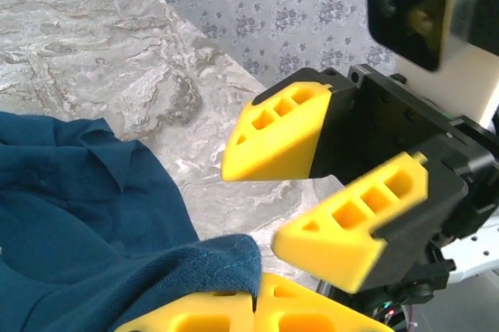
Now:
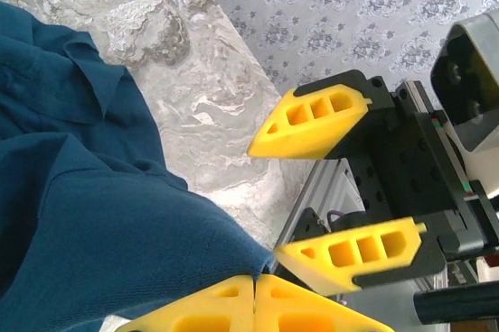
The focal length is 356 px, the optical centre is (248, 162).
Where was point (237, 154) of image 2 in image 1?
[265, 192]
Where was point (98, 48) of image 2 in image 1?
[114, 129]
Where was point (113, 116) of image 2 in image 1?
[134, 187]
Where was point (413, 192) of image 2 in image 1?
moved
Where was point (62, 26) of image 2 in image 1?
[80, 119]
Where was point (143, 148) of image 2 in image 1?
[166, 209]
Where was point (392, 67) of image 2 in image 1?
hidden
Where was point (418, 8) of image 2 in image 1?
hidden
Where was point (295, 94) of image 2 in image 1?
moved
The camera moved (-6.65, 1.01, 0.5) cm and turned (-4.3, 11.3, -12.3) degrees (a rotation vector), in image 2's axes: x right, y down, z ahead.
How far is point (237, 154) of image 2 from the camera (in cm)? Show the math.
Same point in image 1: (265, 192)
Lens distortion: small
Without the rotation = (265, 192) rotated by (4.3, -11.3, 12.3) degrees = (191, 161)
Parallax in x = 191 - 237 = -46 px
Pixels from centre = 191 - 248 = -57 px
Depth = (focal length * move right - pixels from centre * move ahead) / parallax = (356 * (-6.65) - (-57) * 0.5) / (-46) = (-2367.4 - (-28.5)) / (-46) = -2338.9 / (-46) = 50.8 cm
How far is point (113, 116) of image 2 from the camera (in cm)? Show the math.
Same point in image 1: (134, 187)
Lens distortion: small
Without the rotation = (134, 187) rotated by (4.3, -11.3, 12.3) degrees = (51, 126)
Parallax in x = 51 - 113 = -62 px
Pixels from centre = 51 - 248 = -197 px
Depth = (focal length * move right - pixels from centre * move ahead) / parallax = (356 * (-6.65) - (-197) * 0.5) / (-62) = (-2367.4 - (-98.5)) / (-62) = -2268.9 / (-62) = 36.6 cm
